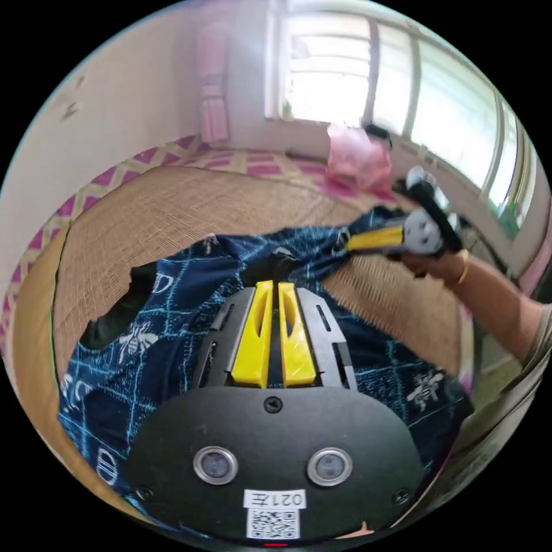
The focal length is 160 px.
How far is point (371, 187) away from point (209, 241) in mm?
748

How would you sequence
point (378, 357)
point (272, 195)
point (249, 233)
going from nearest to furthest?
point (378, 357), point (249, 233), point (272, 195)

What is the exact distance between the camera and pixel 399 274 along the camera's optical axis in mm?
326

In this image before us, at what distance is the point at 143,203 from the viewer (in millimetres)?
517

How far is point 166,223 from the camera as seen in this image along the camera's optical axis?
1.344 feet

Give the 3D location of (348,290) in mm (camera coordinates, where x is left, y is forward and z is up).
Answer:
(-133, 292, -17)

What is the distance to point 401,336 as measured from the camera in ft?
0.77

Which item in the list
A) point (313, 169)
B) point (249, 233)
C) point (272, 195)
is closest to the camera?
point (249, 233)

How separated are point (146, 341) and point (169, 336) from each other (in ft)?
0.14

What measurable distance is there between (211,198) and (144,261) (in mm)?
319

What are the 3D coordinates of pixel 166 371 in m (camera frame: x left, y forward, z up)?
(0.158, 0.175, -0.128)

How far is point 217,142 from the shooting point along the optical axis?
1114 mm

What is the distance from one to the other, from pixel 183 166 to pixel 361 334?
1354mm

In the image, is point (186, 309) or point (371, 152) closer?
point (186, 309)

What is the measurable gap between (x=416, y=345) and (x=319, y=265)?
24.9 cm

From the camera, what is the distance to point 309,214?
0.44m

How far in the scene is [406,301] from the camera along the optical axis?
0.28m

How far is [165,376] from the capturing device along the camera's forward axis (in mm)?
170

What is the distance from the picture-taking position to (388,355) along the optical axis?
213mm

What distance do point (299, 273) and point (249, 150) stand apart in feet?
4.49

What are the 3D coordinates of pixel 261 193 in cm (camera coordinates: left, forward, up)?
(5.8, 51.8, 30.5)

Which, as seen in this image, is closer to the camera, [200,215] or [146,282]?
[146,282]

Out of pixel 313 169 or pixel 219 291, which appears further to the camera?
pixel 313 169
